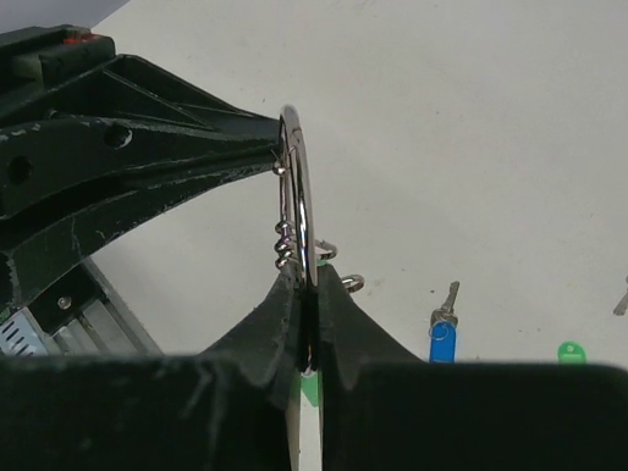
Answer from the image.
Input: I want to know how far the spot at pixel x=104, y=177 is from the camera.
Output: About 0.154 m.
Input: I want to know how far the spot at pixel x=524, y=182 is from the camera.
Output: About 0.499 m.
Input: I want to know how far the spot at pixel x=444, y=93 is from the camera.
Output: About 0.554 m.
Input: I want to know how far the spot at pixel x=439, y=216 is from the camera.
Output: About 0.498 m.
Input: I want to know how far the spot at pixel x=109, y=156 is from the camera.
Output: About 0.148 m.
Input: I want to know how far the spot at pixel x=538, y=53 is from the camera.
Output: About 0.558 m.
